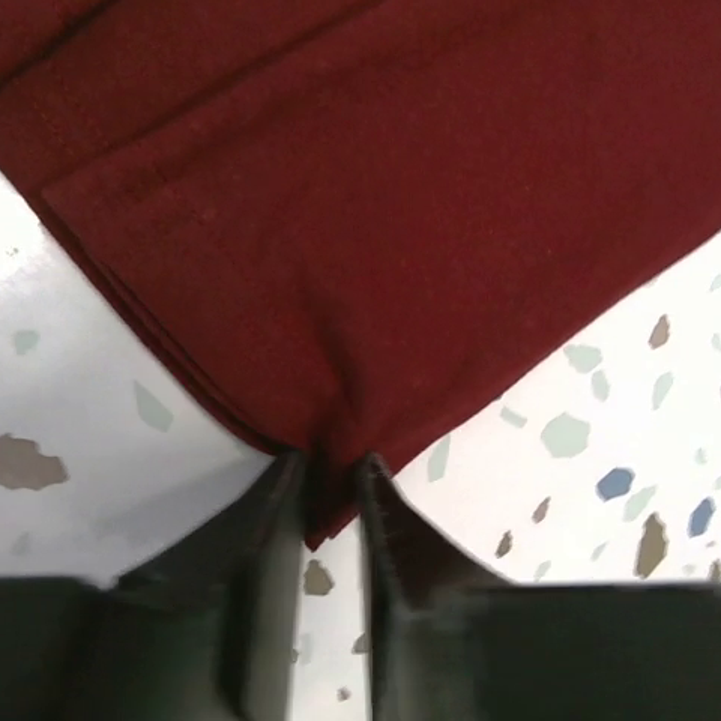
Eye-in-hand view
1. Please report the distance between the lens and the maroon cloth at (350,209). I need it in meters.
0.141 metres
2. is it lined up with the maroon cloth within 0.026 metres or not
no
